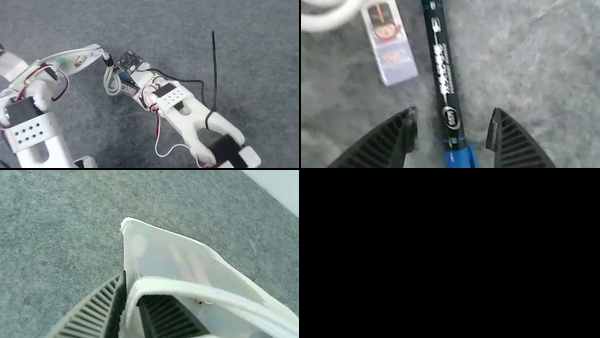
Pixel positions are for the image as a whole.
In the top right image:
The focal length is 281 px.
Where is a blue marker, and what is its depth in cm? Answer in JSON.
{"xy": [441, 72], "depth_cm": 13.8}
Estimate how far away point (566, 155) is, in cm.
15.1
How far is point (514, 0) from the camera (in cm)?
15.3
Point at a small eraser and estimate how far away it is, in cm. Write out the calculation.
Position in the image: (389, 43)
Endpoints: (367, 33), (401, 22)
Size in pixels = √((401 - 367)² + (33 - 22)²) = 36 px
True size ≈ 1.7 cm
Depth = focal length · true size / size in pixels = 281 · 1.7 / 36 = 13.3 cm
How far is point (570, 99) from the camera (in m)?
0.152
